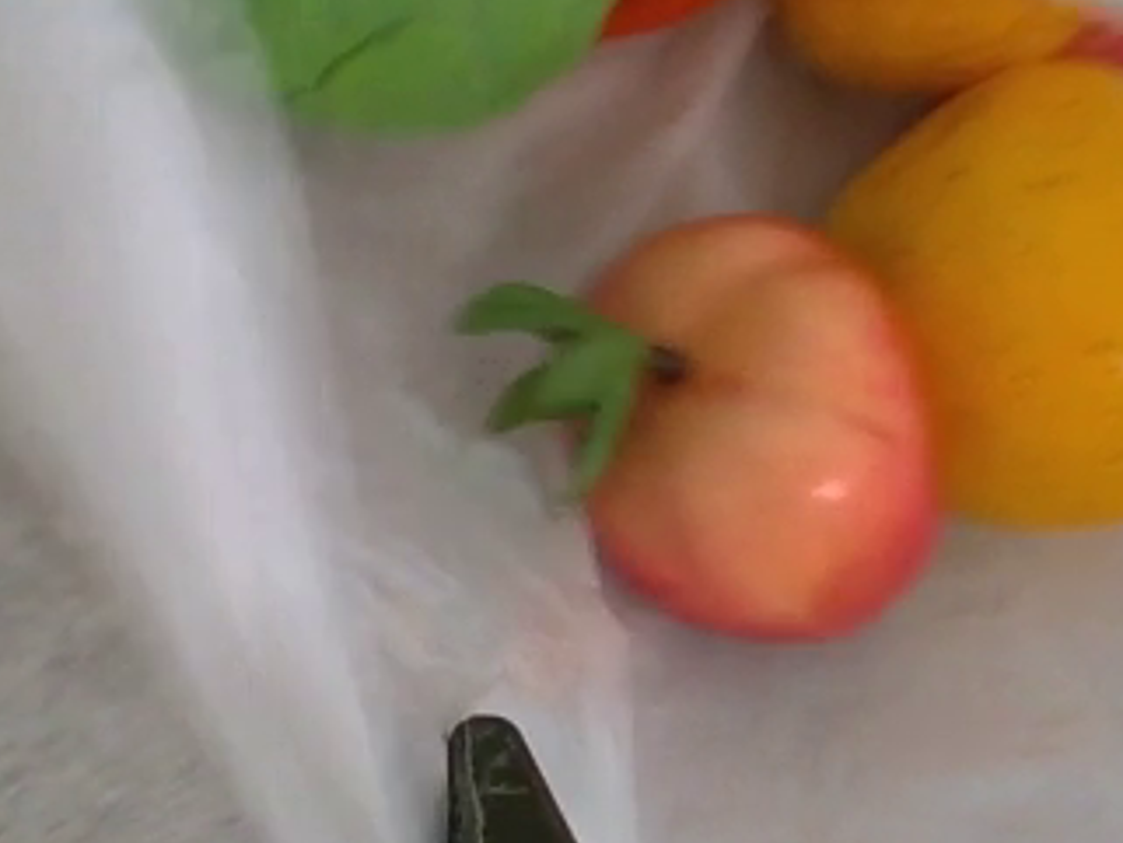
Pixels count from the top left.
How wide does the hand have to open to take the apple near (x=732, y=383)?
That'd be about 5.3 centimeters.
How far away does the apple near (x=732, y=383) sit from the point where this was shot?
Close to 19.5 centimeters.
